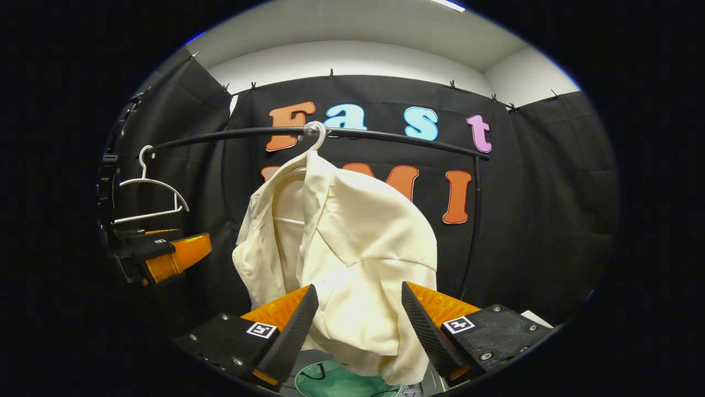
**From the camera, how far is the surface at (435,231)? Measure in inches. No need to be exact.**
That's 34 in.

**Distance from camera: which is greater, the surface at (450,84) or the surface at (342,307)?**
The surface at (450,84) lies farther out.

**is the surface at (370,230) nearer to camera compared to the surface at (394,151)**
Yes

